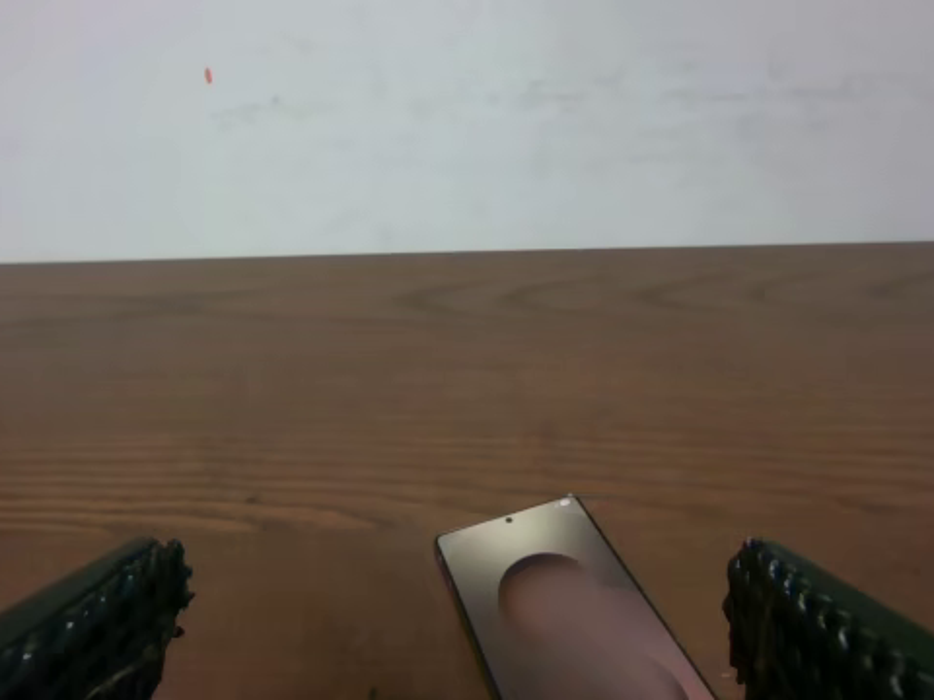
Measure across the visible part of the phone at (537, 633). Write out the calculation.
True span: about 7.5 cm
Edge pixels: (479, 657), (641, 591)
Apparent span = sqrt((641 - 479)^2 + (657 - 591)^2) = 175 px
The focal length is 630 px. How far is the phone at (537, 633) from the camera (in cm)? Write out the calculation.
Depth = focal length * true span / apparent span = 630 * 7.5 / 175 = 27.0 cm
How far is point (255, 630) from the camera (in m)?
0.269
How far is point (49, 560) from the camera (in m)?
0.302
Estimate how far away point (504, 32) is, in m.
0.515
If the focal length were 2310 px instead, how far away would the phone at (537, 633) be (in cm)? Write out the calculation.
Depth = focal length * true span / apparent span = 2310 * 7.5 / 175 = 99.0 cm
